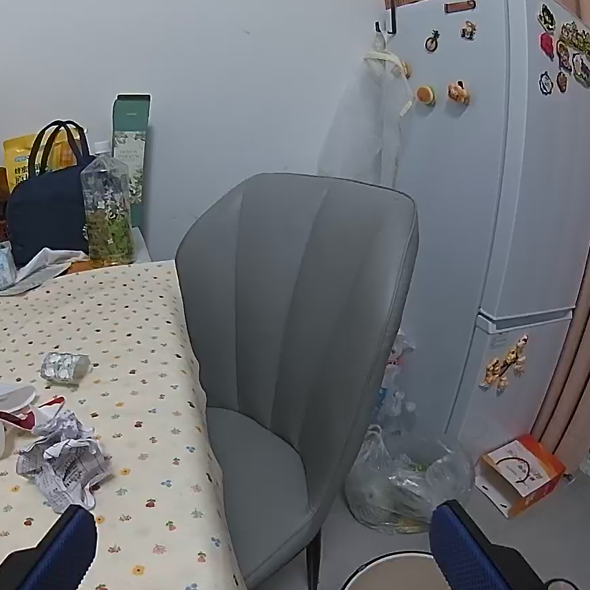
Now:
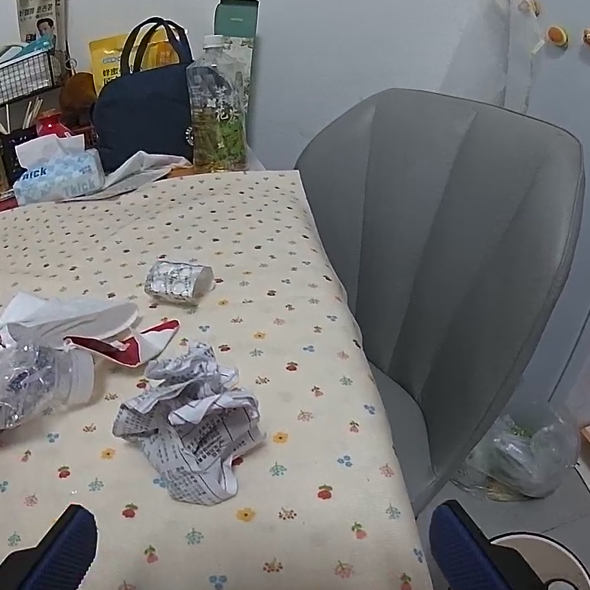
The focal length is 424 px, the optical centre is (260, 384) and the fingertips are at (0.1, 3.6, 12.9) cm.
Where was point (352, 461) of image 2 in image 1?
[171, 483]
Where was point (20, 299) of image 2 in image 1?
out of view
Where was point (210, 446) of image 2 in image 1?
[72, 474]
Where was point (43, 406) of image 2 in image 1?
out of view
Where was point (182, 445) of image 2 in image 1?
[54, 474]
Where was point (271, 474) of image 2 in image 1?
[117, 494]
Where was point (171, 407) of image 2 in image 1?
[44, 448]
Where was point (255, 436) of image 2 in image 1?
[105, 470]
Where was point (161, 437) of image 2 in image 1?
[44, 471]
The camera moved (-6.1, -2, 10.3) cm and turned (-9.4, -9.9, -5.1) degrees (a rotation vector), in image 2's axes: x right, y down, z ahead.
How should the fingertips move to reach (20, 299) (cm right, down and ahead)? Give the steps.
In image 1: out of view, so can't triangulate
Depth ≈ 28.7 cm
Right of the camera ≈ -18.6 cm
Down from the camera ≈ -6.6 cm
From the fingertips = (right, down, depth) - fingertips = (-18.6, -6.6, 28.7) - (0.1, 3.6, 12.9) = (-18.7, -10.2, 15.8) cm
Between the fingers? no
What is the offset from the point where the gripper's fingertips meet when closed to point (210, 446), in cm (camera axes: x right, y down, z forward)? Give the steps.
In image 1: (72, 474)
Lens distortion: too large to triangulate
Depth ≈ 18.1 cm
Right of the camera = (x - centre x) × depth / focal length = (210 - 260) × 18.1 / 424 = -2.1 cm
Down from the camera = (y - centre y) × depth / focal length = (446 - 384) × 18.1 / 424 = 2.6 cm
From the fingertips = (right, down, depth) - fingertips = (-2.1, 2.6, 18.1) - (0.1, 3.6, 12.9) = (-2.2, -1.0, 5.2) cm
Between the fingers? no
